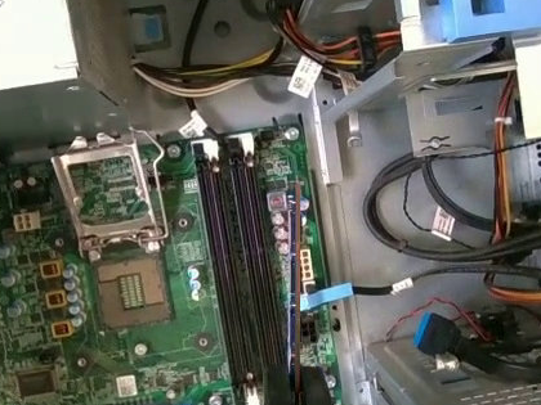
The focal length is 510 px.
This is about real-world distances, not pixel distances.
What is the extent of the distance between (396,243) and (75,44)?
22.7cm

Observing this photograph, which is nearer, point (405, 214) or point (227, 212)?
point (227, 212)

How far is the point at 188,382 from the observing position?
309mm

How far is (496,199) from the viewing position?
0.276 meters

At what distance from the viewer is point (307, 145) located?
32.0cm

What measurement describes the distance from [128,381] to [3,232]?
116mm

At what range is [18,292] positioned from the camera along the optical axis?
0.298 meters

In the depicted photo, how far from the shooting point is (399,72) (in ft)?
0.620

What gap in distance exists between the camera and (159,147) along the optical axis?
0.955 ft

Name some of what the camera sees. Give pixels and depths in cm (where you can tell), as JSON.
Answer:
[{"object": "processor socket", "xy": [124, 288], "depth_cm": 30.3}, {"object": "ram", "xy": [296, 283]}]

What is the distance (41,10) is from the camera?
16.1 cm

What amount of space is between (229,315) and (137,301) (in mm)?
57

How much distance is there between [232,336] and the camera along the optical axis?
306mm

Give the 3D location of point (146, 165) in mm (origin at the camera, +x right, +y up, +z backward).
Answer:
(-73, 22, -297)

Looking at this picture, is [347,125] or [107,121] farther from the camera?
[347,125]

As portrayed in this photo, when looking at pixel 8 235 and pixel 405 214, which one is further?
pixel 405 214

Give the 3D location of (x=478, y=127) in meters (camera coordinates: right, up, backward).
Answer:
(0.112, 0.040, -0.278)

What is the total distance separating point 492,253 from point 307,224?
112 mm
